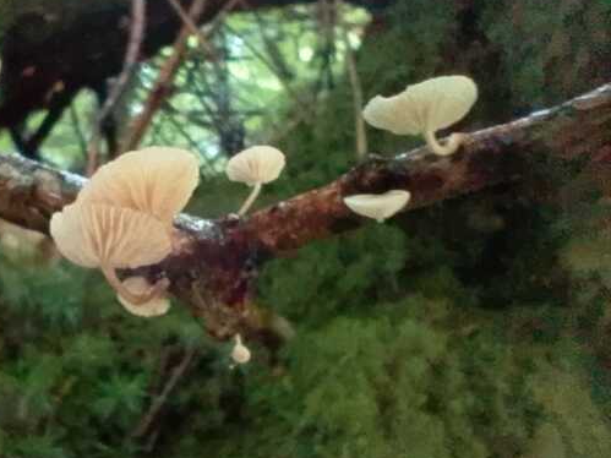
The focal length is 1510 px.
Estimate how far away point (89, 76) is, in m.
0.349
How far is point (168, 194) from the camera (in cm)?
18.3
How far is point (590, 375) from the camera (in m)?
0.260
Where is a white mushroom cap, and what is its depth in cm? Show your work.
Location: (109, 236)
Edge pixels: (50, 228), (172, 244)
Span in pixels = √((172 - 50)² + (244 - 228)²) = 123 px
True span ≈ 1.5 cm
Distance = focal length · true span / span in pixels = 1510 · 1.5 / 123 = 18.4 cm
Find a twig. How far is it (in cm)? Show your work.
Location: (163, 394)
Edge pixels: (135, 437), (194, 348)
Span in pixels = √((194 - 135)² + (437 - 348)²) = 107 px
True span ≈ 1.8 cm
Distance = focal length · true span / span in pixels = 1510 · 1.8 / 107 = 25.4 cm
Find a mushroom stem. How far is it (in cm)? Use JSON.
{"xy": [131, 295], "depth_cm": 19.5}
